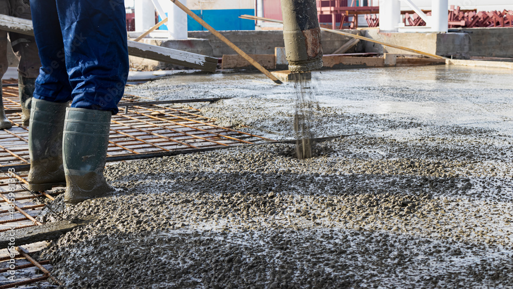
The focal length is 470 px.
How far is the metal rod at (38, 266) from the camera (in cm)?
157.1
